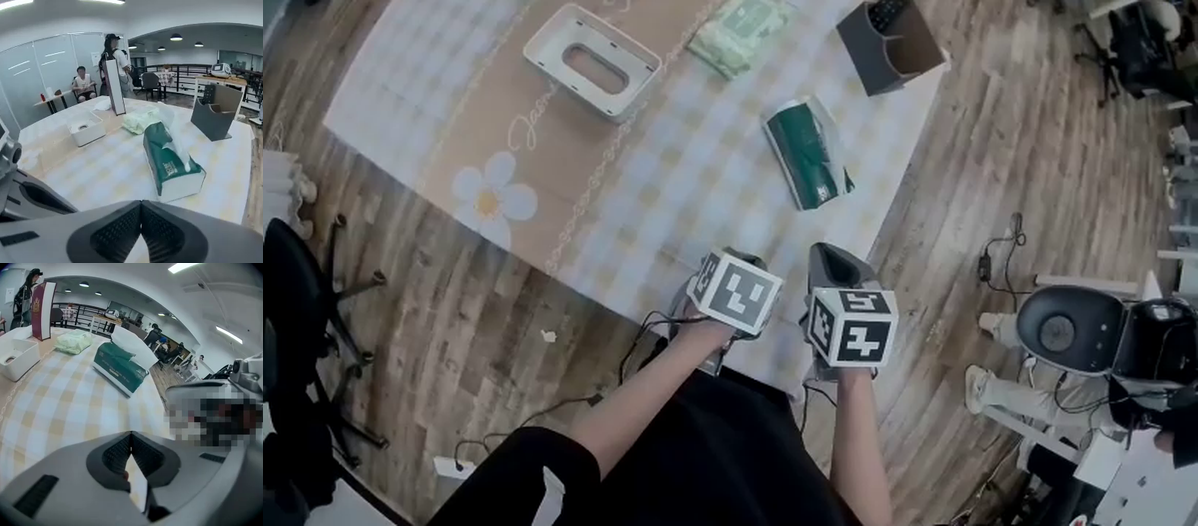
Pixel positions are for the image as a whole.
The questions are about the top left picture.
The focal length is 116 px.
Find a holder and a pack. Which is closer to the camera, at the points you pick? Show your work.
Holder: pixel (88, 131), depth ≈ 38.6 cm
Pack: pixel (168, 162), depth ≈ 18.4 cm
Compare the depths: 18.4 < 38.6
Closer to the camera: pack
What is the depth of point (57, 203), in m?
0.12
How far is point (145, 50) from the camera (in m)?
4.69
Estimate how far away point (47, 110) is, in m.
2.59
